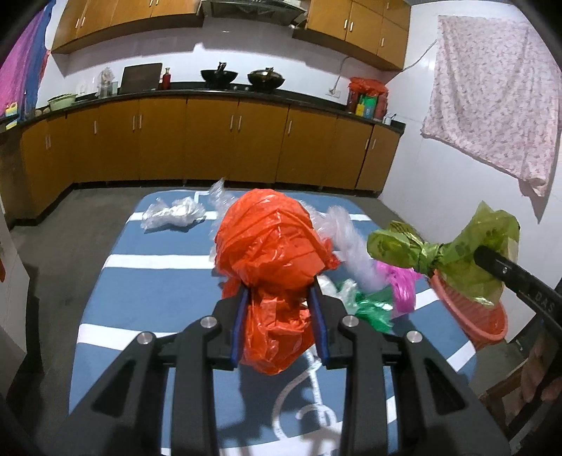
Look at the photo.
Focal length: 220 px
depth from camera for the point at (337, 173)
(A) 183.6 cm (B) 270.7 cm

A

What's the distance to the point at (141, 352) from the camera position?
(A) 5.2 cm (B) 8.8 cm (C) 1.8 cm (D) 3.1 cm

A

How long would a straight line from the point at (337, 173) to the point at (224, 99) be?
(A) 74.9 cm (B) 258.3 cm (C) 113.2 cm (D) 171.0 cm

C

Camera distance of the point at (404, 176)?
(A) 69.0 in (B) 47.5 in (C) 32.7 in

A

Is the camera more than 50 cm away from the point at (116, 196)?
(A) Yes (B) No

A

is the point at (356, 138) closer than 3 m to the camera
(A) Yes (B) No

A

